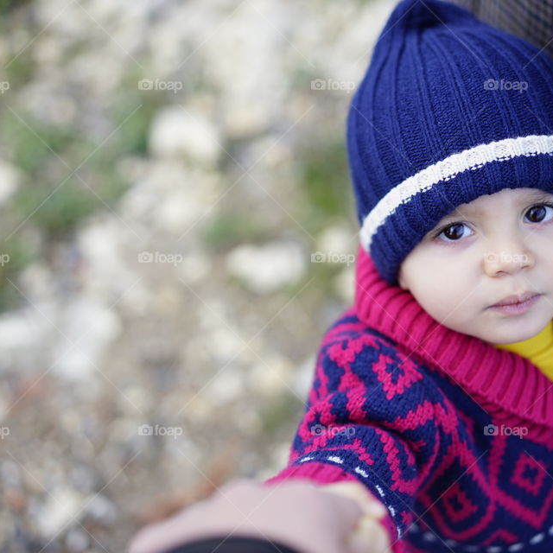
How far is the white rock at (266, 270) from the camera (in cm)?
216.2
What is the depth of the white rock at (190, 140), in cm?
238.5
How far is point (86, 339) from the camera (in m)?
2.08
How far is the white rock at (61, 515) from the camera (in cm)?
180.5
